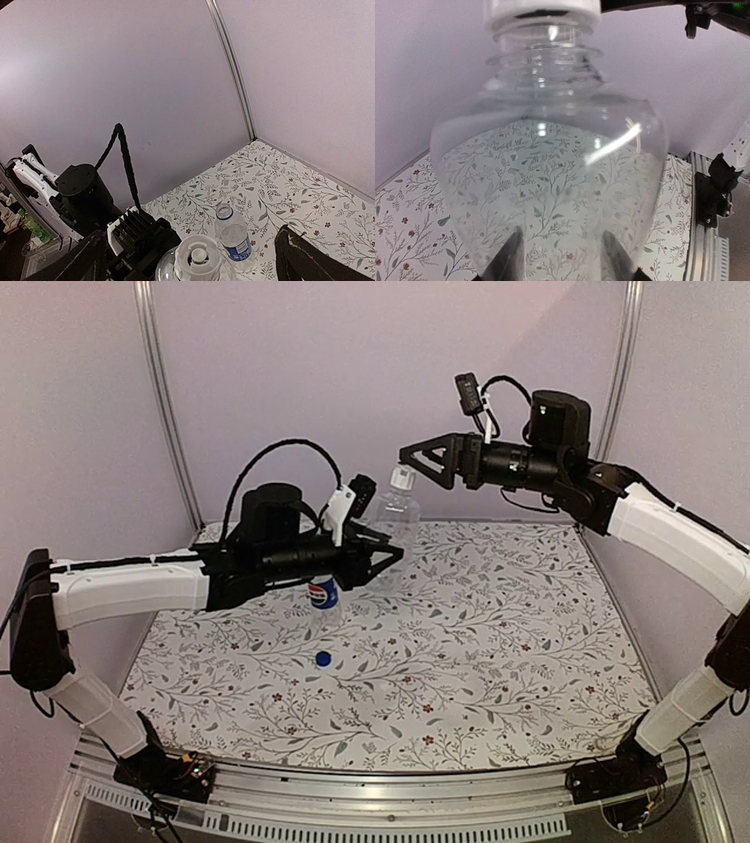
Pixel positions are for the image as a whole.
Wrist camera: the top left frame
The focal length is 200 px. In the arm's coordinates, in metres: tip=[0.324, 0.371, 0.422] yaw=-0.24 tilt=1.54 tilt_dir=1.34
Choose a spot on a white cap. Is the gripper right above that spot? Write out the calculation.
White cap: at (198, 257)
Going straight down, the gripper lands at: (210, 268)
Error right in the image ≈ -0.007 m
Error up in the image ≈ 0.007 m
Image right, in the arm's axes = (cos(yaw), sin(yaw)) = (cos(-0.24), sin(-0.24)) = (0.971, -0.238)
Image up, in the arm's axes = (-sin(yaw), cos(yaw)) = (0.238, 0.971)
Move = error right * image right + error up * image up = -0.007 * (0.971, -0.238) + 0.007 * (0.238, 0.971) = (-0.005, 0.008) m
New position = tip + move = (0.324, 0.371) + (-0.005, 0.008) = (0.319, 0.379) m
Length of the move = sqrt((-0.005)^2 + 0.008^2) = 0.009 m
Lined up (within 0.02 m)? 0.009 < 0.02, so yes
